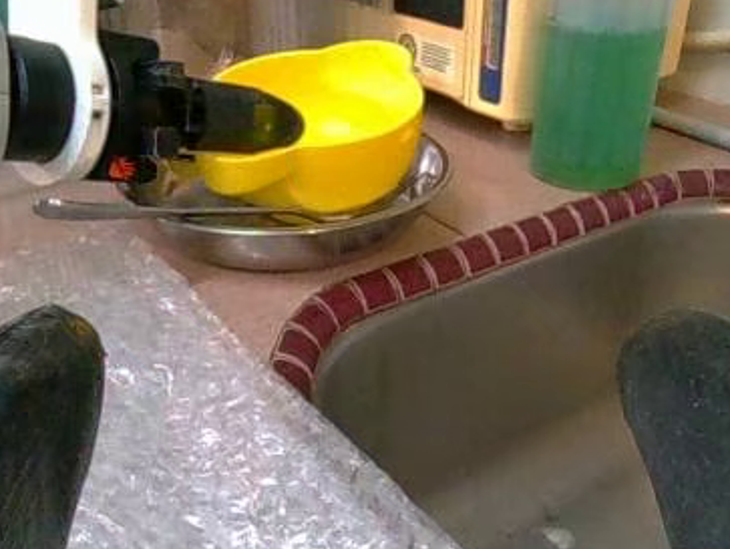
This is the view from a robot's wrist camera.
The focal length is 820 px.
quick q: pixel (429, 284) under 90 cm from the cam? yes
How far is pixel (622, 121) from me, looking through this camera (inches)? approximately 16.4 in
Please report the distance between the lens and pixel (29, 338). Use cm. approximately 8.6 cm
